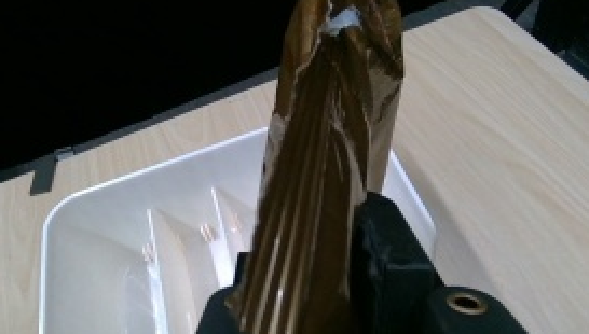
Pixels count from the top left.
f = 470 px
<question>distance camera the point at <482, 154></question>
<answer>0.408 meters</answer>
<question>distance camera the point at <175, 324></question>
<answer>0.316 meters</answer>
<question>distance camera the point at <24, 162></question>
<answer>1.255 meters</answer>
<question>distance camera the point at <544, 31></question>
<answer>1.338 meters</answer>
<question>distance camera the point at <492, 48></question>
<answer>0.491 meters</answer>
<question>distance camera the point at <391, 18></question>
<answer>0.091 meters</answer>
